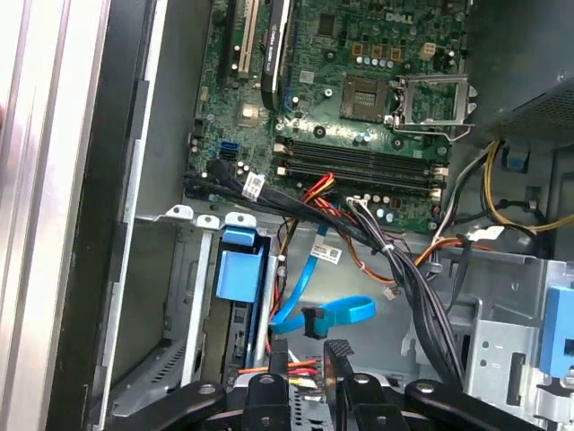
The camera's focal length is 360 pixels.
Which is further into the scene, the point at (x=426, y=219) or the disk at (x=240, y=274)? Return JSON.
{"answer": "point at (x=426, y=219)"}
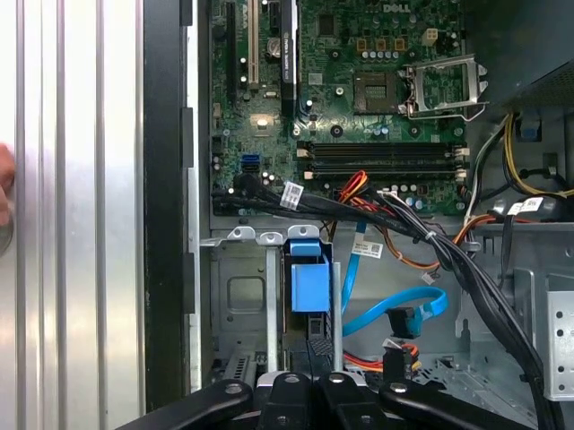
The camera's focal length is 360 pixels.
Which is further into the scene, the point at (x=122, y=73) or the disk at (x=307, y=285)? Return JSON.
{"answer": "point at (x=122, y=73)"}
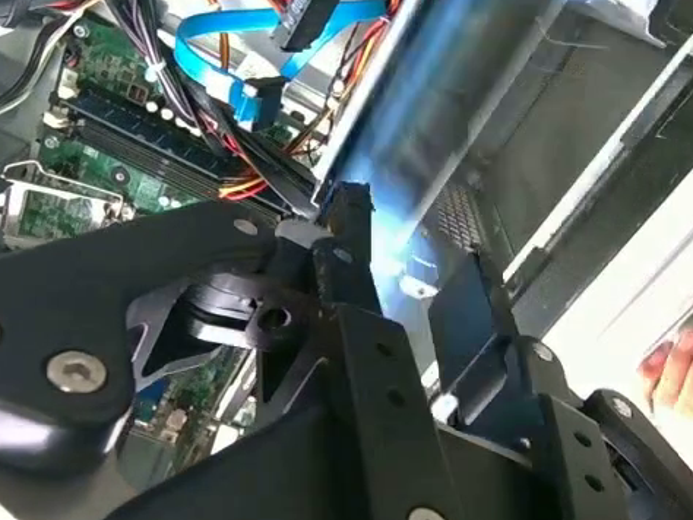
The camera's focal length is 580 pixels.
Which is further into the scene, the point at (x=85, y=8) or the point at (x=512, y=476)? Return JSON.
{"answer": "point at (x=85, y=8)"}
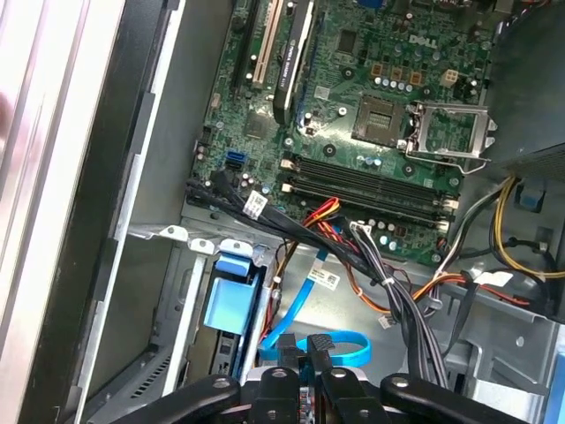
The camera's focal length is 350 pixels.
Which is further into the scene, the point at (x=321, y=93) or the carrier at (x=232, y=300)? Return JSON.
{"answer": "point at (x=321, y=93)"}
